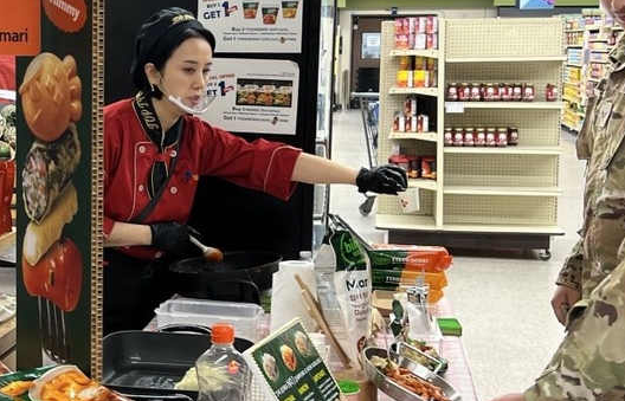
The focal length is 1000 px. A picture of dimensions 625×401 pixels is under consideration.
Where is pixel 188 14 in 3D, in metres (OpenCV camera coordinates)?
(-0.43, -0.65, 3.49)

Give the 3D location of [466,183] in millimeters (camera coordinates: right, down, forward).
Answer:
(1364, -148, 9356)

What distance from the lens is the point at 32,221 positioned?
206cm

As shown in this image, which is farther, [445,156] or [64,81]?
[445,156]

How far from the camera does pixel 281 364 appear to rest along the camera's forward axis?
204 cm

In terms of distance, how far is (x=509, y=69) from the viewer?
928 cm

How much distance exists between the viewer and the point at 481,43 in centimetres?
898

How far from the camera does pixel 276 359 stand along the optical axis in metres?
2.04

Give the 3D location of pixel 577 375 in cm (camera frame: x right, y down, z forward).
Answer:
(52, 35, 211)

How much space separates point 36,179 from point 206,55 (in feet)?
4.82

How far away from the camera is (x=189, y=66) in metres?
3.39

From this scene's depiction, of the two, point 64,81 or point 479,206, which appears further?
point 479,206

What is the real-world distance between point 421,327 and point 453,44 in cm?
620

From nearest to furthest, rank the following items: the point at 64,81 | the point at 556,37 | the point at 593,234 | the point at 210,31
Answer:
the point at 64,81
the point at 593,234
the point at 210,31
the point at 556,37

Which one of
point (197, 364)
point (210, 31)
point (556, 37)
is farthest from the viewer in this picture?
point (556, 37)

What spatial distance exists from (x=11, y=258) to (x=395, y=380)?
370cm

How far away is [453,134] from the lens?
30.1 ft

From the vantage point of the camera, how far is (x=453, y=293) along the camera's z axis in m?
7.83

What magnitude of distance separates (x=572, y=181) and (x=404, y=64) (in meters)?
5.89

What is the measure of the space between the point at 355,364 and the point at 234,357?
0.45 meters

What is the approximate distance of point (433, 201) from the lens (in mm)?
9631

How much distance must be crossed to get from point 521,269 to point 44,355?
23.9 ft

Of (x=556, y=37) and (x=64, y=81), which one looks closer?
(x=64, y=81)
